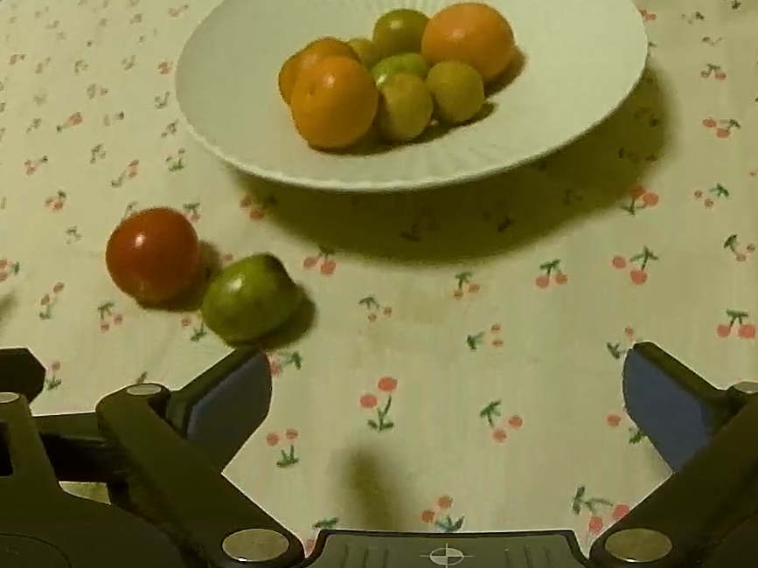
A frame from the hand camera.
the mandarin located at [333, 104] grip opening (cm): 3
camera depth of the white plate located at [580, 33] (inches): 12
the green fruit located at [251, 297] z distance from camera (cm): 21
